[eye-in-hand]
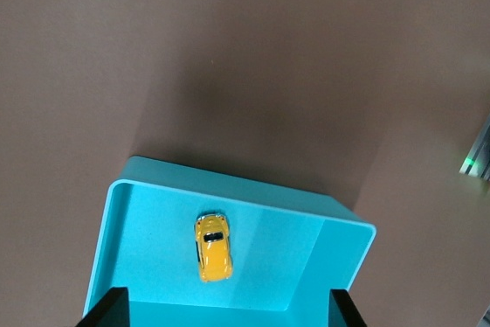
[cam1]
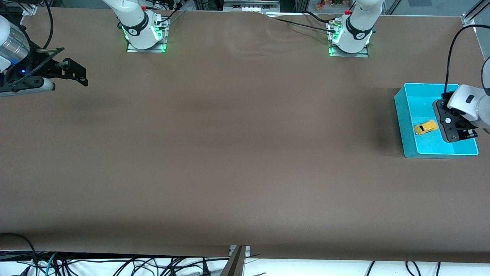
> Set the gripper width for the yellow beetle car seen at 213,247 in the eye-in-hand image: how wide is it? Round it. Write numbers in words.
four centimetres
